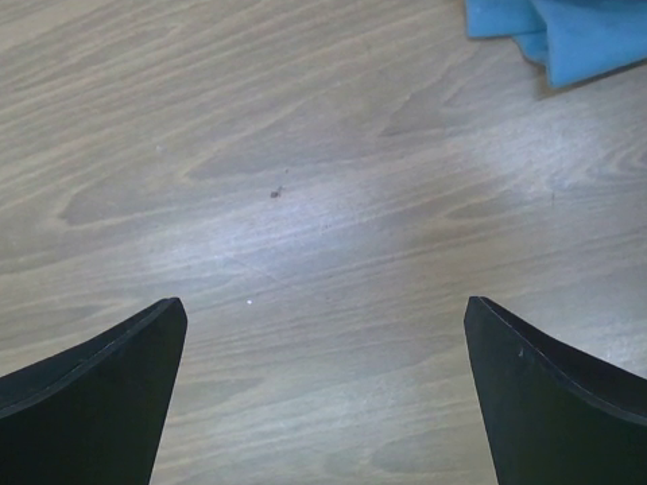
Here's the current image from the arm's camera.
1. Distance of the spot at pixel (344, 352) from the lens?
About 34 centimetres.
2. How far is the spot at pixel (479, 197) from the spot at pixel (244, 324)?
About 17 centimetres.
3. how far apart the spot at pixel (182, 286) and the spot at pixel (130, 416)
About 26 centimetres.
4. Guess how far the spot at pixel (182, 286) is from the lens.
About 37 centimetres.
